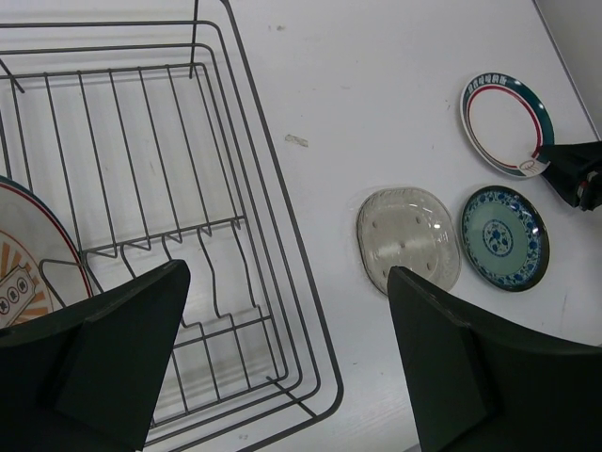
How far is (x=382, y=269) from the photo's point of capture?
45.6 cm

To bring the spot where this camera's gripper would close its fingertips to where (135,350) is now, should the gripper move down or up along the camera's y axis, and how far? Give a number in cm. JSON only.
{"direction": "down", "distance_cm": 1.8}

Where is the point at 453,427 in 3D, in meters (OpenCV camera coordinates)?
(0.035, 0.046, 0.084)

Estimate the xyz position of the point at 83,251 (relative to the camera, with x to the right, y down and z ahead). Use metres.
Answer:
(-0.214, 0.022, 0.361)

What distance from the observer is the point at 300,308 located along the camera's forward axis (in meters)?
0.416

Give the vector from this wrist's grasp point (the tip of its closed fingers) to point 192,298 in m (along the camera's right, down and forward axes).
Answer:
(-0.107, 0.055, 0.234)

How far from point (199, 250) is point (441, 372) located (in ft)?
1.113

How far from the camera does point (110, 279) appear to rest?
1.196ft

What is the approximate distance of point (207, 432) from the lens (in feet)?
1.174

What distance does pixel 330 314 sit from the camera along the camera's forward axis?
0.424m

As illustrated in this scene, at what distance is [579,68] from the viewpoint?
709 mm

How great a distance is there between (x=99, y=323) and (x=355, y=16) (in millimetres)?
586

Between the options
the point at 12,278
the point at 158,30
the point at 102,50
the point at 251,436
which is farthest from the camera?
the point at 158,30

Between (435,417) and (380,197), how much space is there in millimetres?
394

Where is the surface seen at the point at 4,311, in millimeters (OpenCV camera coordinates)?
(-183, 50, 225)

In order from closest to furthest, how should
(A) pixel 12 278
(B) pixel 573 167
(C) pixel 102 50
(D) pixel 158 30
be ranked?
(A) pixel 12 278
(C) pixel 102 50
(D) pixel 158 30
(B) pixel 573 167

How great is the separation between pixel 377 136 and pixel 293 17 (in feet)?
0.670

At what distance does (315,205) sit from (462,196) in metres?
0.223

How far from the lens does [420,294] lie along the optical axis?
4.25 inches

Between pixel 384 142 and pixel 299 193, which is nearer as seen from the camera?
pixel 299 193

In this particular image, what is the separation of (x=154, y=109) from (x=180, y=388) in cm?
30.3

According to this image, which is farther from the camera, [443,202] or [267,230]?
[443,202]

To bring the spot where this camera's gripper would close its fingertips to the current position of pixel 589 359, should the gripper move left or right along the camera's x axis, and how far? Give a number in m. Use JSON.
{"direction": "right", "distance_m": 0.041}

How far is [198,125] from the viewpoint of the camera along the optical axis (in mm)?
432

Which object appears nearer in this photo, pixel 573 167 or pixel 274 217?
pixel 274 217

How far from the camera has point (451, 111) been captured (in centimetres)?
55.6

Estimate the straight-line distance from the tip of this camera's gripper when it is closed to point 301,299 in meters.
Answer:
0.276
